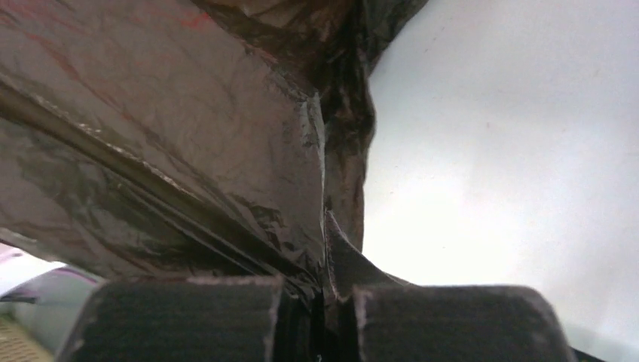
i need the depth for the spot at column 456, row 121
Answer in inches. 15.6 inches
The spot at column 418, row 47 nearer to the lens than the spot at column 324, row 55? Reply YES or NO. NO
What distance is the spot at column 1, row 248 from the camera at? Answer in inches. 14.1 inches
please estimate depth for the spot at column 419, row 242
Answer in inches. 16.0 inches
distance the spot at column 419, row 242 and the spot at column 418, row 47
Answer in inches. 9.8 inches
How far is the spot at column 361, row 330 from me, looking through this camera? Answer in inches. 1.3 inches
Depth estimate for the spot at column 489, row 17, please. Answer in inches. 15.2 inches
